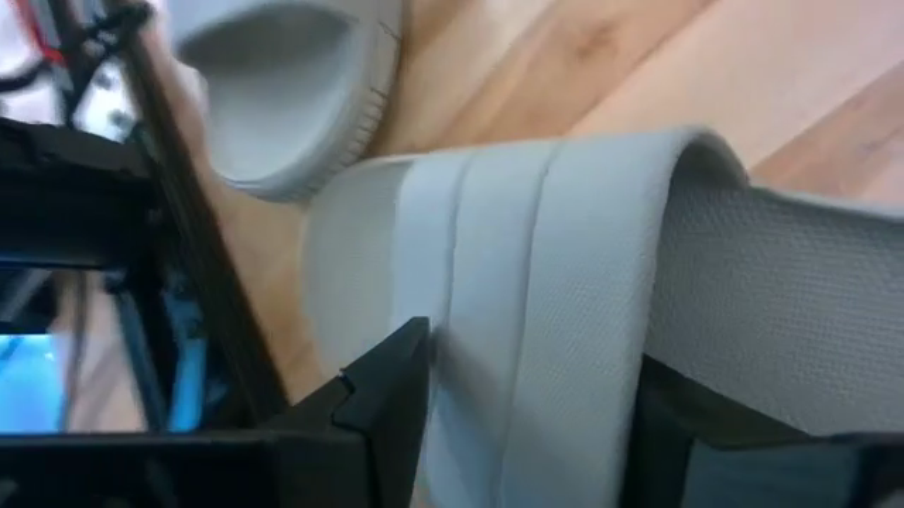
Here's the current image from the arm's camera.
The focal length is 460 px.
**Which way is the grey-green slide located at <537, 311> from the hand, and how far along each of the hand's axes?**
0.5 centimetres to the right; 1.8 centimetres up; 2.2 centimetres back

